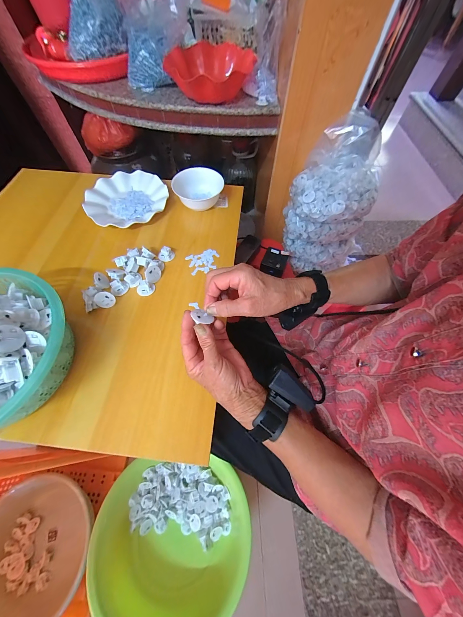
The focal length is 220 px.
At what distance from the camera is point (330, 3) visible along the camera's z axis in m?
0.411

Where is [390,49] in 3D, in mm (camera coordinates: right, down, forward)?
(335, -547, 471)

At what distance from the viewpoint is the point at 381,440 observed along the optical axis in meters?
0.228

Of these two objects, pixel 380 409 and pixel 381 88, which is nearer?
pixel 380 409

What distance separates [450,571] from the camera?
0.159 meters

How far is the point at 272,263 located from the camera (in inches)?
27.65

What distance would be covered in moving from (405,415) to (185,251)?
0.430 meters

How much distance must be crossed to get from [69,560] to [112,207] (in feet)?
2.992

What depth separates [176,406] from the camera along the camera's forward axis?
33.1cm

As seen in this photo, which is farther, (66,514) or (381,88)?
(66,514)

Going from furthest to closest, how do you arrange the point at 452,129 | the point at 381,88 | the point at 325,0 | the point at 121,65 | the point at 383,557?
1. the point at 452,129
2. the point at 121,65
3. the point at 381,88
4. the point at 325,0
5. the point at 383,557

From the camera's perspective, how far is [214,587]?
1.682 ft

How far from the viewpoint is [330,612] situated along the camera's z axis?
1.916 feet

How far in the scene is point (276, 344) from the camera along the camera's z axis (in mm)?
445

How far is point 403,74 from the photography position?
51.3 centimetres

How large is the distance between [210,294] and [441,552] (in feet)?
1.012

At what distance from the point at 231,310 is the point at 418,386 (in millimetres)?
203

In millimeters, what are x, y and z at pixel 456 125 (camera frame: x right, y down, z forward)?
(1375, -1116, 1363)

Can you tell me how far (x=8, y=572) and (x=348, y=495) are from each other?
885 millimetres

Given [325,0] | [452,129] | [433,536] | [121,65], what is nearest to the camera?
[433,536]

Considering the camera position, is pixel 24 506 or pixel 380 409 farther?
pixel 24 506

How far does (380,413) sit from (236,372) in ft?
0.548

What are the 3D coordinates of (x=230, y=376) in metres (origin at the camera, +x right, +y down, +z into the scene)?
(-0.001, 0.089, 0.291)
